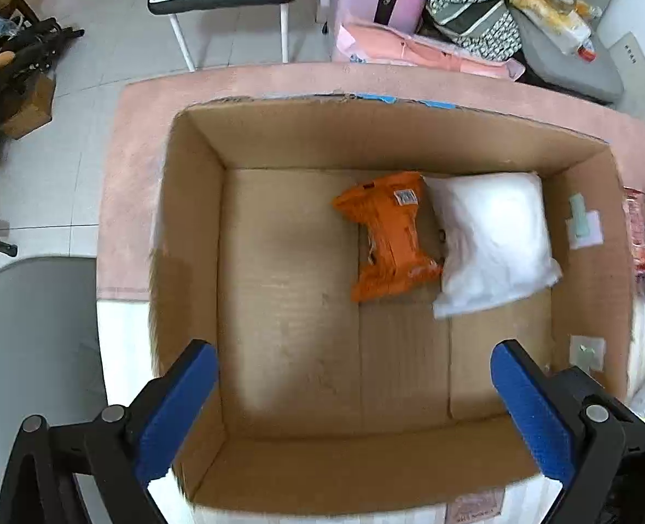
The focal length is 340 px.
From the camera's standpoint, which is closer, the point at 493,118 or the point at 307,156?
the point at 493,118

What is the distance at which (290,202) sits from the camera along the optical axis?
0.280 m

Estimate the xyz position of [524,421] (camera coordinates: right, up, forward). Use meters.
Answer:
(0.057, -0.048, 0.077)

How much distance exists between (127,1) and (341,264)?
70.64 inches

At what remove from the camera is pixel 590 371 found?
0.715 feet

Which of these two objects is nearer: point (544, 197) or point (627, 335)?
point (627, 335)

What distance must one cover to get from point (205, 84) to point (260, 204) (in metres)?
0.150

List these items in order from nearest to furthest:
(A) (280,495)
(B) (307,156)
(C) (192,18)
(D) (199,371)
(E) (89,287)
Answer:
(D) (199,371) → (A) (280,495) → (B) (307,156) → (E) (89,287) → (C) (192,18)

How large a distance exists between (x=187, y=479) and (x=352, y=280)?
199 millimetres

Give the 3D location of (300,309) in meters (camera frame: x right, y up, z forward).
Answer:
(-0.019, -0.039, 0.275)

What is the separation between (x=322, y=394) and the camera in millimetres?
269

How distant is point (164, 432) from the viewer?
0.242 feet

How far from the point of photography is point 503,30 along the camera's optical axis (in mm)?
656

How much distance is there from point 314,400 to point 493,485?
160 millimetres

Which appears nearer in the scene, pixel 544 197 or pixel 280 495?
pixel 280 495

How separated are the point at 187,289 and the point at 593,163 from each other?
0.340 meters

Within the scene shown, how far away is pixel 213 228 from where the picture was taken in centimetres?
25.9

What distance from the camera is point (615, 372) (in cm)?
18.6

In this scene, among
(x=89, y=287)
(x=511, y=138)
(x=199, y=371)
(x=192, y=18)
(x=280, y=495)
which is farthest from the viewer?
(x=192, y=18)

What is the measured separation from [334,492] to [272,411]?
9.9cm

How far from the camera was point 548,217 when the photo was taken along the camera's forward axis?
0.929 feet

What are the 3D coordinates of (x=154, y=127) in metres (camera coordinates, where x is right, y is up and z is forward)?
(-0.173, 0.132, 0.290)

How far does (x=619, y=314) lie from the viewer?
0.191 meters
